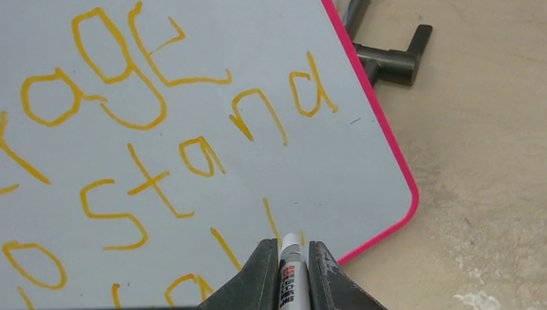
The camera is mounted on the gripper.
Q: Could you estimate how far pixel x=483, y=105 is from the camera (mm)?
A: 368 millimetres, roughly.
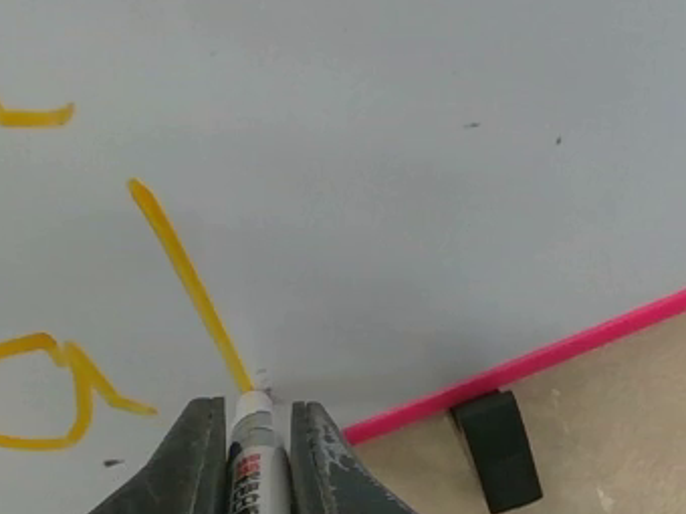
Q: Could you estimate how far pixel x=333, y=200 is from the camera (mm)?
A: 166 millimetres, roughly.
